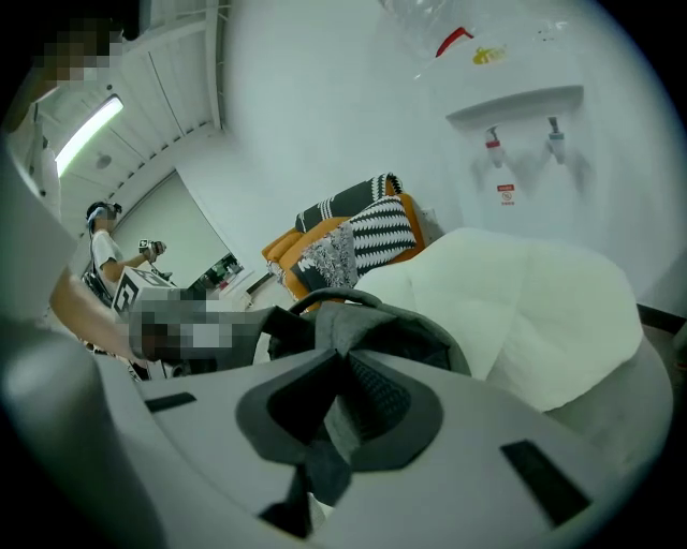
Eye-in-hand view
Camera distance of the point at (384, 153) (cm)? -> ~67.6cm.
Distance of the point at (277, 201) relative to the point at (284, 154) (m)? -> ~0.994m.
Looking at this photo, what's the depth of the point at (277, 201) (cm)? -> ~220.6cm.
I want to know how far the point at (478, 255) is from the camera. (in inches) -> ~9.7in.
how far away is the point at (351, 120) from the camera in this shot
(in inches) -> ~25.8in.
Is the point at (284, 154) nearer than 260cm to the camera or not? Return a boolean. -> True
